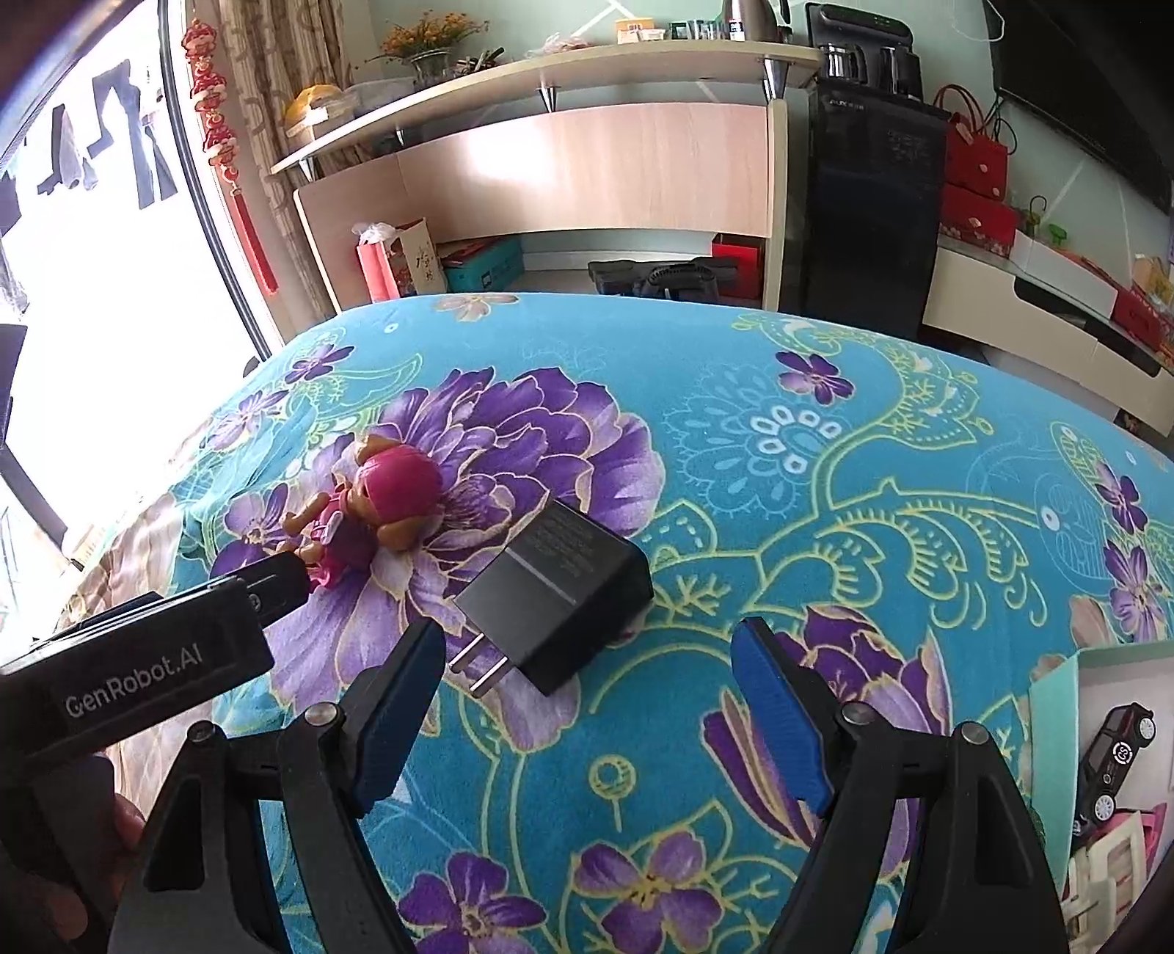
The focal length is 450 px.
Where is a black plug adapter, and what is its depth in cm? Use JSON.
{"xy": [564, 584], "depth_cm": 13.1}
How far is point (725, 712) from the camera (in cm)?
12.4
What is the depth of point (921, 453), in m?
0.174
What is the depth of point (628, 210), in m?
1.104
